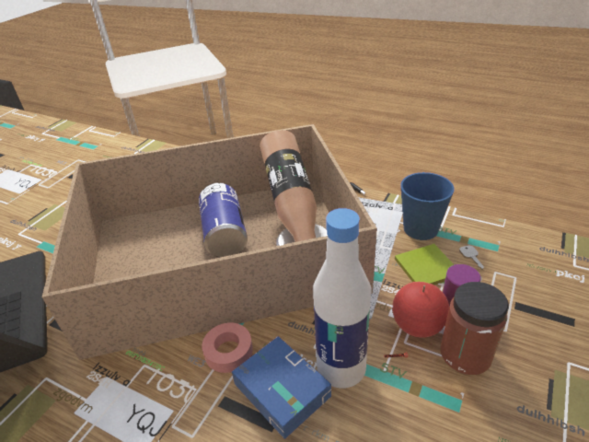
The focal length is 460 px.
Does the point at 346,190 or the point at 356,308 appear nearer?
the point at 356,308

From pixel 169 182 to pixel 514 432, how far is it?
623 millimetres

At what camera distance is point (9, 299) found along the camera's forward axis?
66.5 centimetres

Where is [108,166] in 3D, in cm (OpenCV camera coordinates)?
(-30.7, -9.0, 75.7)

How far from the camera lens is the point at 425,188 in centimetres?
74.2

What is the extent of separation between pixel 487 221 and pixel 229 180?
448 mm

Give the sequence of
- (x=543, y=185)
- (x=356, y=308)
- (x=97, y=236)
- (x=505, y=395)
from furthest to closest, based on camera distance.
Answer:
(x=543, y=185) > (x=97, y=236) > (x=505, y=395) > (x=356, y=308)

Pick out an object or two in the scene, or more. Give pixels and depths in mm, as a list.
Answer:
- cup (422, 212): 688 mm
- box (282, 386): 516 mm
- key (471, 254): 696 mm
- bottle (289, 184): 676 mm

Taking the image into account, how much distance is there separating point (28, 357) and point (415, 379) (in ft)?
1.570

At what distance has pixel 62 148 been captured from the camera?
1.044 m

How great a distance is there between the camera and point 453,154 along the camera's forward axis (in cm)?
210.1

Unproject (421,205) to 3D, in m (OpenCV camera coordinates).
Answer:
(0.189, -0.022, 0.680)

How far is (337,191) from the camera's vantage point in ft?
2.343

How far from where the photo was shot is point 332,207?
2.505ft

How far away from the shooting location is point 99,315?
55.4 cm

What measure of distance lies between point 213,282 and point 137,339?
0.435 ft

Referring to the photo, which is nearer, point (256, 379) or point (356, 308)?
point (356, 308)

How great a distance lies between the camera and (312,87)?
109.99 inches
